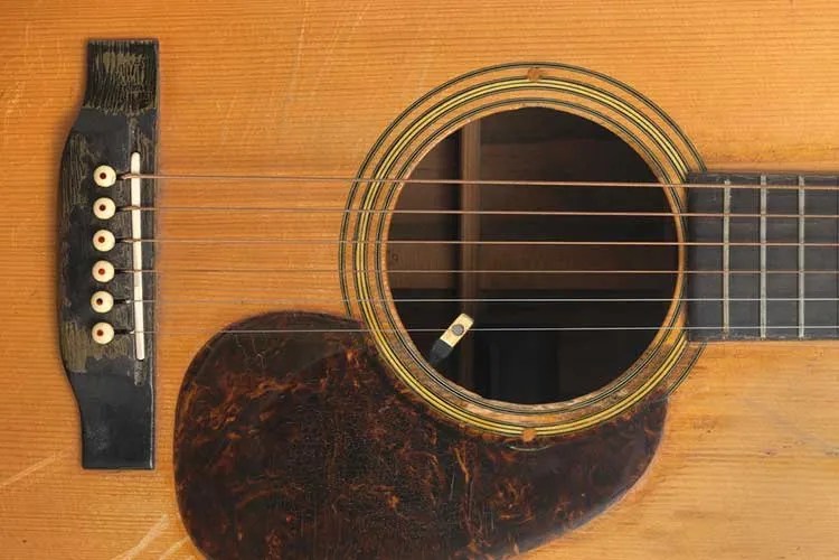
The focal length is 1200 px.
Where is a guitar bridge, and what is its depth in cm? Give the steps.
Position in the image: (112, 255)
Edges: (109, 467), (112, 44)
Apparent span = √((112 − 109)² + (467 − 44)²) = 423 px
True span ≈ 13.7 cm
Depth = focal length × true span / apparent span = 1200 × 13.7 / 423 = 38.9 cm
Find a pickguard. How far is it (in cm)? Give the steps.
Position in the image: (369, 457)
Edges: (178, 427), (624, 491)
Apparent span = √((624 − 178)² + (491 − 427)²) = 451 px
True span ≈ 14.8 cm
Depth = focal length × true span / apparent span = 1200 × 14.8 / 451 = 39.4 cm
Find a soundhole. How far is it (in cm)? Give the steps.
Position in the image: (533, 278)
Edges: (477, 121), (588, 392)
Apparent span = √((588 − 477)² + (392 − 121)²) = 293 px
True span ≈ 11.8 cm
Depth = focal length × true span / apparent span = 1200 × 11.8 / 293 = 48.3 cm
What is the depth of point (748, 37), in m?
0.398
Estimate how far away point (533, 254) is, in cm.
47.7
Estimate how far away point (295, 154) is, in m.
0.395
